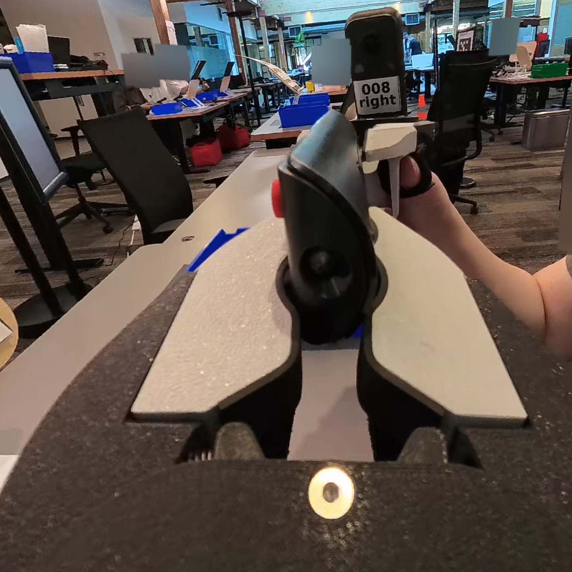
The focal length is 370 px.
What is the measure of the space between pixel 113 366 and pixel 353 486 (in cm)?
4.9

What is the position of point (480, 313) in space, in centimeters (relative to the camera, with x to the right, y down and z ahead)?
(4.5, 0.6, 8.0)

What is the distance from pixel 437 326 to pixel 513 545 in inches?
1.55

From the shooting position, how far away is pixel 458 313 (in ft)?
0.264

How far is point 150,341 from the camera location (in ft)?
0.269

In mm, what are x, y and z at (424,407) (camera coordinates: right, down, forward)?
(25, 21, 66)

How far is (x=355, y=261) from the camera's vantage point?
80 mm

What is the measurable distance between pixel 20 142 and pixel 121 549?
3.430ft

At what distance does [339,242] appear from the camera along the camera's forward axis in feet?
0.257

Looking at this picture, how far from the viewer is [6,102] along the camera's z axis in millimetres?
863

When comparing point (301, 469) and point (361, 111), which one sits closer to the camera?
point (301, 469)

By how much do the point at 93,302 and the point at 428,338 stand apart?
0.791 meters

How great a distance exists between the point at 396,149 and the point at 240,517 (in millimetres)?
192

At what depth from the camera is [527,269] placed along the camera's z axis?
1.799m

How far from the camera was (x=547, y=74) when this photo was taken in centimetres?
337.7

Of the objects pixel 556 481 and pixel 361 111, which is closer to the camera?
pixel 556 481

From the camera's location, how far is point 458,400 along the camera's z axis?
0.065 metres

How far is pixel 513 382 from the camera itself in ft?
0.219

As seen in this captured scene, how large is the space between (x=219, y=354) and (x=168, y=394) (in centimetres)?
1.1

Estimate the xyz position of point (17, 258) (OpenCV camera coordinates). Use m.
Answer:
(-1.921, -0.236, 3.001)
